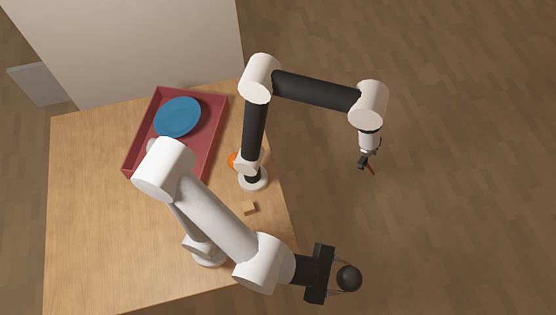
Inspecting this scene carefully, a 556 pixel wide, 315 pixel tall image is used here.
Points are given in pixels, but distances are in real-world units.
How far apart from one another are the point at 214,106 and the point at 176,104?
6.25 inches

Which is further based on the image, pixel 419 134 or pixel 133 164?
pixel 419 134

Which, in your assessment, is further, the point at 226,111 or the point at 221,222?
the point at 226,111

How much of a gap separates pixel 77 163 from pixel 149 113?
1.101ft

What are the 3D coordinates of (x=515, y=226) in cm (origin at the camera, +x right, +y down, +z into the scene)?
(126.5, 36.5, 213.3)

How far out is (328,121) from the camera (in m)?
2.504

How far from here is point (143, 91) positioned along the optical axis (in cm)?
206.3

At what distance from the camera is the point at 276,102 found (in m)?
2.591

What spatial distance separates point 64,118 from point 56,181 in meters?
0.298

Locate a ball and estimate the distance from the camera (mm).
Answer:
[349,278], 988 mm

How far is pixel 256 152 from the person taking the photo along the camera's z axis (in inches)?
49.69

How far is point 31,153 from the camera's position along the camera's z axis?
245.1cm

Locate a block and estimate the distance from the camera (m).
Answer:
(248, 207), 1.404 m

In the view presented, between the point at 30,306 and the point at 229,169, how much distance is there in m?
1.348

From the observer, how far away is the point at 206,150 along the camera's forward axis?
1571mm

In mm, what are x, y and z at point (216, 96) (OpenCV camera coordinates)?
(-252, -247, 1630)

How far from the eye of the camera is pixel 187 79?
2069mm

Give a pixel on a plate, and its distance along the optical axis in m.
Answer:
(177, 117), 1.591 m

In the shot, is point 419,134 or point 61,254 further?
point 419,134

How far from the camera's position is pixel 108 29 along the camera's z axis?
5.580 feet
